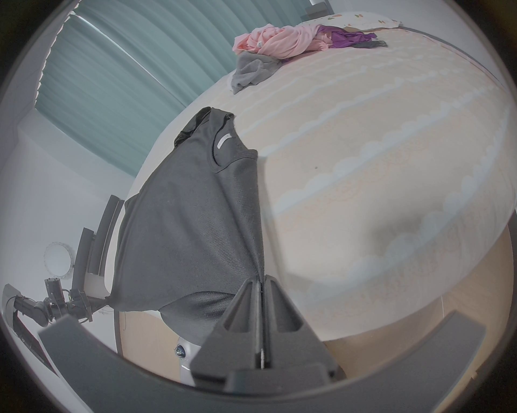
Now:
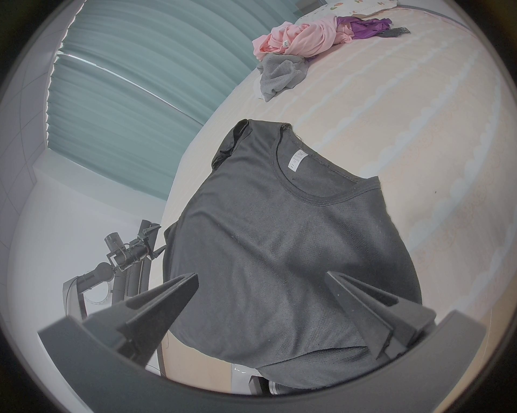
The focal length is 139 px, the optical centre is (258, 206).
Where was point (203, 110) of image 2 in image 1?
[190, 94]
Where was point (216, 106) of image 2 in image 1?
[201, 92]
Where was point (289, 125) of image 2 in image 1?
[232, 115]
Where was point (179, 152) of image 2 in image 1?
[158, 130]
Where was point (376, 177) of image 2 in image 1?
[268, 154]
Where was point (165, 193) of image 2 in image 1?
[137, 170]
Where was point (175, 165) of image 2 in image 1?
[152, 143]
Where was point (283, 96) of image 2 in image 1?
[245, 90]
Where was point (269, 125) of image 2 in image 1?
[221, 113]
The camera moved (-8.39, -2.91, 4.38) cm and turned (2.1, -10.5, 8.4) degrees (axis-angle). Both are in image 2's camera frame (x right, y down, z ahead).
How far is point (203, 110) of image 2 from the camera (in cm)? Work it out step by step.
Same point in image 1: (190, 94)
Lens distortion: too large to triangulate
Estimated depth ≈ 126.6 cm
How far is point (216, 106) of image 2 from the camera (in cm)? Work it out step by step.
Same point in image 1: (201, 92)
Lens distortion: too large to triangulate
Estimated depth ≈ 125.9 cm
